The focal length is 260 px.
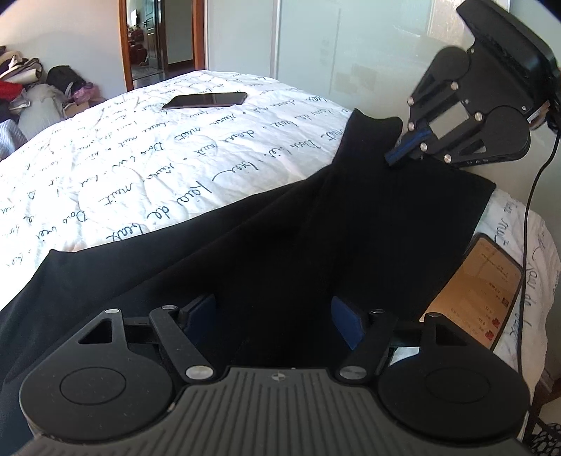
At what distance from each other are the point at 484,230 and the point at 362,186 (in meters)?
0.156

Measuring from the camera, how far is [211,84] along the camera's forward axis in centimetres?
51.2

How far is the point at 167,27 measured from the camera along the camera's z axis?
2673 millimetres

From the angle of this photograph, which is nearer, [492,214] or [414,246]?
[414,246]

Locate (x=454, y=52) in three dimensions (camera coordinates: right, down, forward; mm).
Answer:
(165, -168, 153)

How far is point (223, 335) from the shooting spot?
0.136 metres

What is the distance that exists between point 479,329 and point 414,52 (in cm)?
63.0

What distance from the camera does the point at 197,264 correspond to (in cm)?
17.0

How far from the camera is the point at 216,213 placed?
0.717 ft

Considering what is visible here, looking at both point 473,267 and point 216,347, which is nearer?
point 216,347

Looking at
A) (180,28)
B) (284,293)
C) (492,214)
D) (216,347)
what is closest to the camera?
(216,347)

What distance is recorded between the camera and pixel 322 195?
0.746 feet

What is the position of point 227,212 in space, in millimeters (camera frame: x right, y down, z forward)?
(-41, -19, 218)

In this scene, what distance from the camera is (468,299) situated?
169mm

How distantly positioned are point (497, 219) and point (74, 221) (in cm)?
49.4

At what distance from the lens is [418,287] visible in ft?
0.587

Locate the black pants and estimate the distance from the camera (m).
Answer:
[280,224], 0.204 m

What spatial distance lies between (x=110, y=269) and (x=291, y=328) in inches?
5.73

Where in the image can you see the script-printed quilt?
[140, 168]
